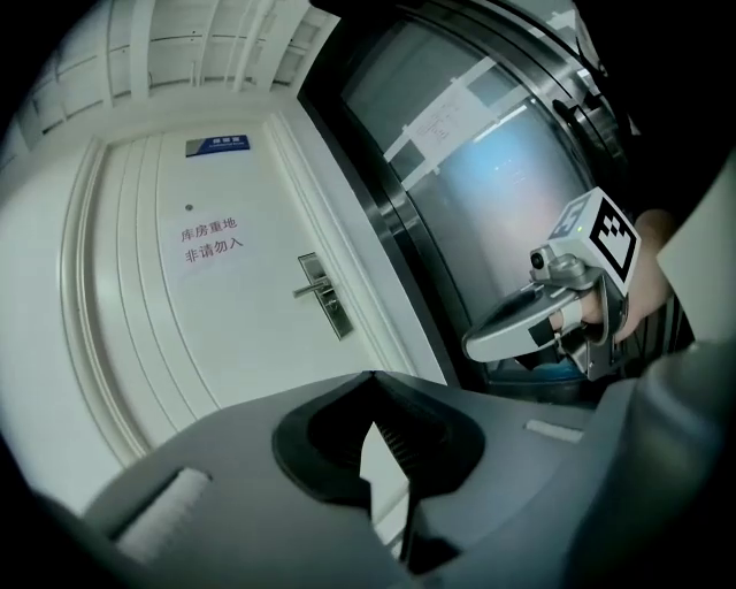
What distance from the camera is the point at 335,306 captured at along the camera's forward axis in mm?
598

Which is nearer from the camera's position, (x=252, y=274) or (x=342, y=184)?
(x=252, y=274)

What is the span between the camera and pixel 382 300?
681mm

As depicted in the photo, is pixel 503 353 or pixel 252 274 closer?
pixel 503 353

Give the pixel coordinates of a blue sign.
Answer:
(216, 144)

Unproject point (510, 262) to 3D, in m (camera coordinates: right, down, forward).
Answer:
(0.531, -0.107, 0.545)

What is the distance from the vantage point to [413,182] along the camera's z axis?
2.239ft

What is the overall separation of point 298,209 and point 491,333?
72.4cm

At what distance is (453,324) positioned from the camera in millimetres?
796

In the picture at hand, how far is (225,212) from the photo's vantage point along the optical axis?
1.495ft

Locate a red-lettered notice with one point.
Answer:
(209, 239)

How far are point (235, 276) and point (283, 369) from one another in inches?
12.28

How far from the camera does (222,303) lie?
402 mm

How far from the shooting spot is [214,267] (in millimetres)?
408

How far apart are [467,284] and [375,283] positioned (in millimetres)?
402

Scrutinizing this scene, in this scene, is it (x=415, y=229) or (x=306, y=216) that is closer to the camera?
(x=306, y=216)

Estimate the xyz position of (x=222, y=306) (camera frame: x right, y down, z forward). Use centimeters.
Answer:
(-41.2, 4.4, 40.0)

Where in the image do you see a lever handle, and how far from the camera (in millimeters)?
[315, 287], 565 millimeters

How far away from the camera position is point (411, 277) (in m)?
0.734

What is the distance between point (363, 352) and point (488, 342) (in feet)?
1.778
